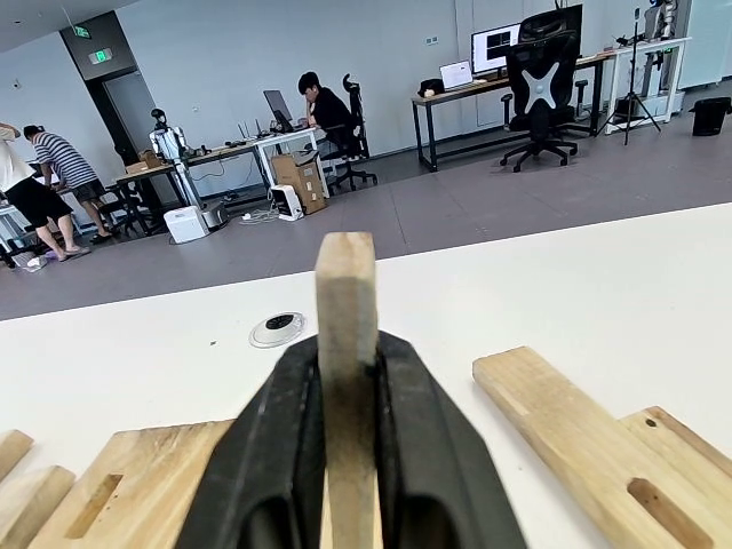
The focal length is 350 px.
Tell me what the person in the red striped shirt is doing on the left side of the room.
The striped shirt is blue and white rather than red, and the person wearing it is bending over by a desk.

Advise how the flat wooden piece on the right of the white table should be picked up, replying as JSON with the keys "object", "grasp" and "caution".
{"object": "flat wooden piece on the right", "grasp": "close the jaws across its narrow edges and lift it straight up", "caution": "avoid knocking the other wooden pieces nearby"}

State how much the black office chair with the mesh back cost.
I can't tell what the chair cost from a photo.

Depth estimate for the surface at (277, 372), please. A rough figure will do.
7 cm.

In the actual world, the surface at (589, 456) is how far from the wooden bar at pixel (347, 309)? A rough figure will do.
15 cm.

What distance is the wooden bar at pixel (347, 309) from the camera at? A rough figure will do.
7 cm.

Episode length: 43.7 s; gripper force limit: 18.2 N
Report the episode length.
The episode length is 43.7 s.

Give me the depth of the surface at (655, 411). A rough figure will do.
17 cm.

